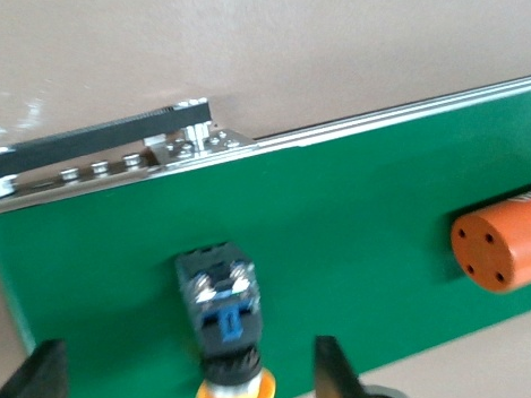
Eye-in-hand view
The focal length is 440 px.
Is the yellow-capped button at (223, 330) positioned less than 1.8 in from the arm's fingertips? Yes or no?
Yes
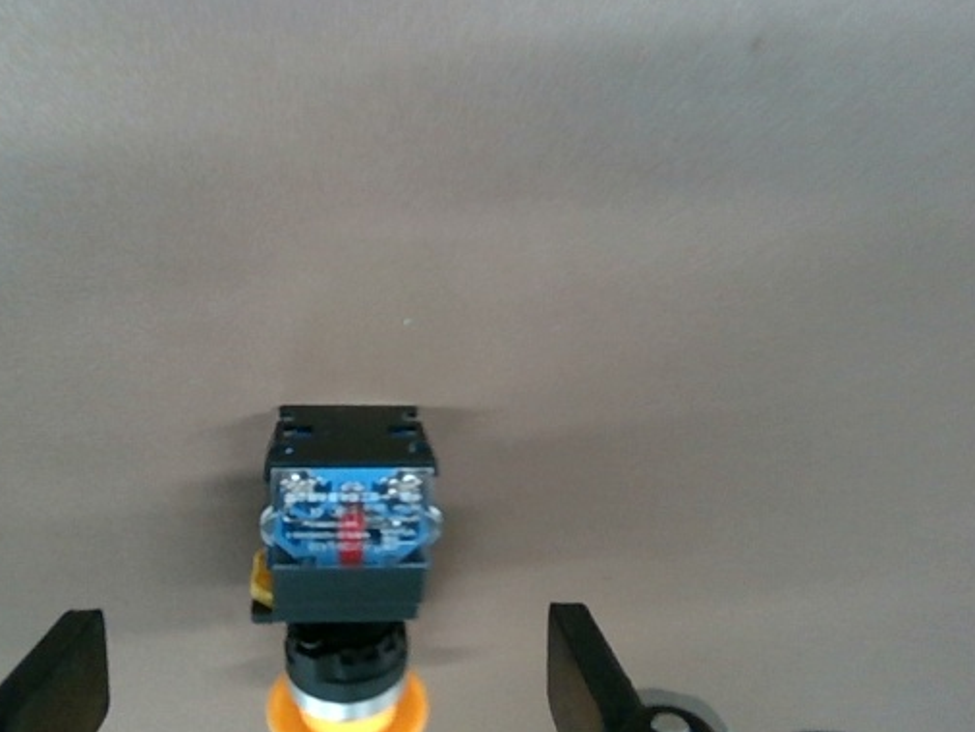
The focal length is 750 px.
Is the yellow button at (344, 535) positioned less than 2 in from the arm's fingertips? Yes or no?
Yes
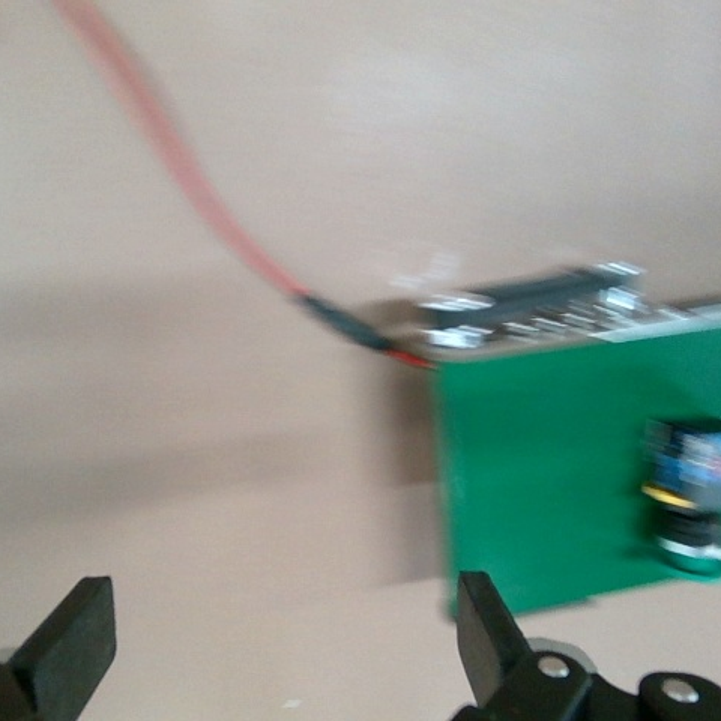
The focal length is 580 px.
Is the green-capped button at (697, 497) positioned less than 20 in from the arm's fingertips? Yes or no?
Yes
